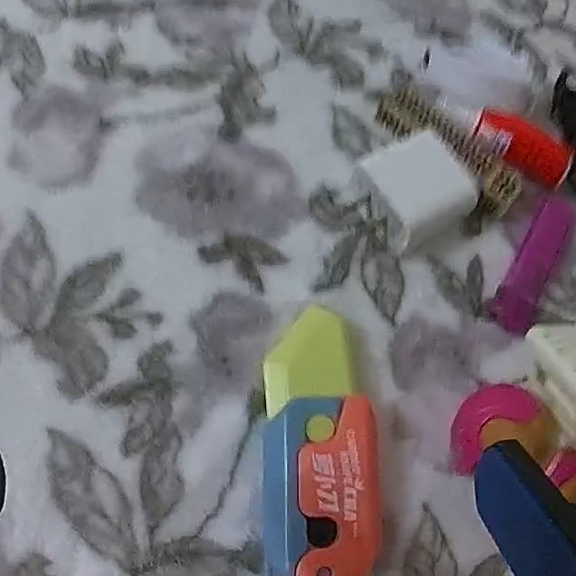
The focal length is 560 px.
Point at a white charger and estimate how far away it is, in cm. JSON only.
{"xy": [412, 179], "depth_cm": 22.3}
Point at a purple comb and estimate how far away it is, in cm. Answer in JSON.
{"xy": [513, 305], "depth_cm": 22.3}
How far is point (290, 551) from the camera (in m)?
0.17
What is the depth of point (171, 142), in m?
0.25
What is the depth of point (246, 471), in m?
0.20
